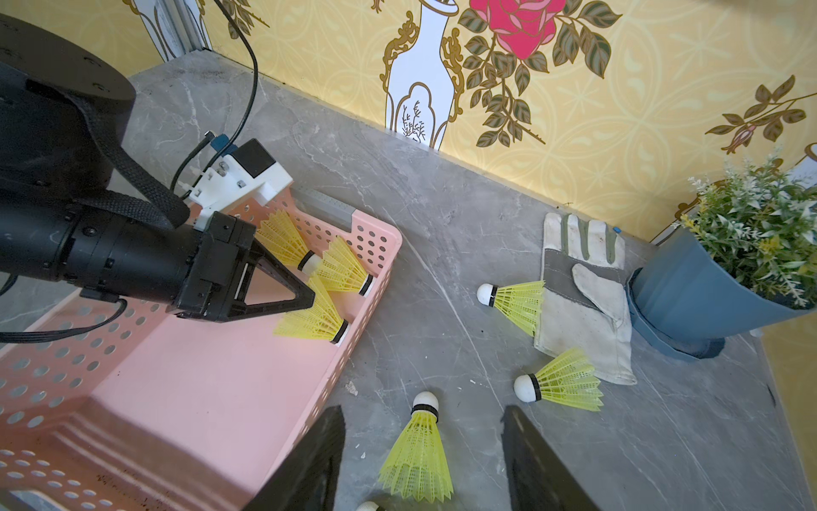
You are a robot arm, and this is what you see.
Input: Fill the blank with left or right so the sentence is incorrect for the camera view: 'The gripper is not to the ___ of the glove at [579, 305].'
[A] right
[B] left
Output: B
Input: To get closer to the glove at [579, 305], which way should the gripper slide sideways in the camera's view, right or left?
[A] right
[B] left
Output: A
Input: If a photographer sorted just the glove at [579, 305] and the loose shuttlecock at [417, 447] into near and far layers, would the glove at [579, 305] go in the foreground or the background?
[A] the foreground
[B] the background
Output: B
